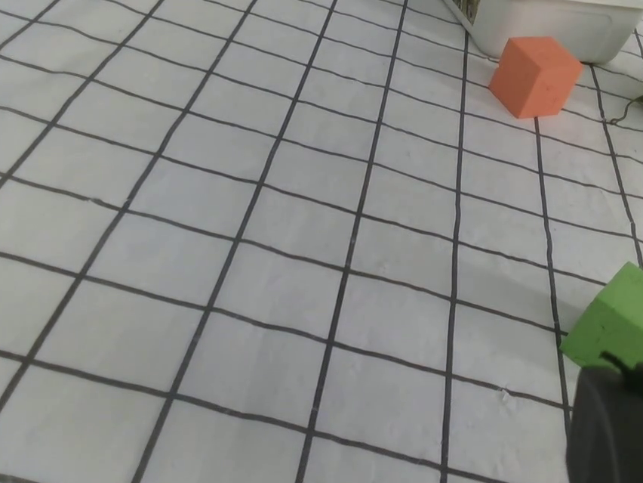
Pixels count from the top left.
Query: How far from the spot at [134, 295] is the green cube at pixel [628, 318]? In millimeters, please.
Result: Around 184 mm
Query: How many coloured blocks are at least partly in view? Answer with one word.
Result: Two
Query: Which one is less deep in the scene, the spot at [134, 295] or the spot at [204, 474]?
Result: The spot at [204, 474]
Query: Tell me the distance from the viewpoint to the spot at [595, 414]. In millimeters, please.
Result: Around 101 mm
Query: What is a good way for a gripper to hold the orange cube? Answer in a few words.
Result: By two opposite flat sides
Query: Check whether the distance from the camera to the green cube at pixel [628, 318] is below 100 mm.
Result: Nope
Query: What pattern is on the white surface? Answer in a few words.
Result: A grid of dark lines
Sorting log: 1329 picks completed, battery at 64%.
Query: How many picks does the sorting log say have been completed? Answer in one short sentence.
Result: The log says 1329 picks have been completed.
